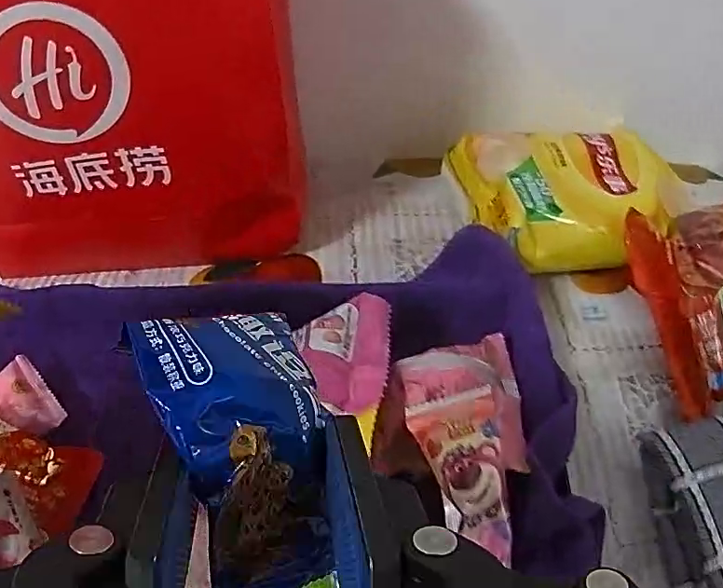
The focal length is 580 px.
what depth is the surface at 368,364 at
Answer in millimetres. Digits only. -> 228
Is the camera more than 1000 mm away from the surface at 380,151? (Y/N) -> N
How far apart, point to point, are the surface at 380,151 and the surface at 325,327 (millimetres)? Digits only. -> 233
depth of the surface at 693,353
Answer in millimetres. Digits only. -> 277
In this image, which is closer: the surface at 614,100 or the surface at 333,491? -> surface at 333,491
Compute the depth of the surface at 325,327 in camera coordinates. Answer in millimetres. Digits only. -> 234
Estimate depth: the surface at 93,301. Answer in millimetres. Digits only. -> 293
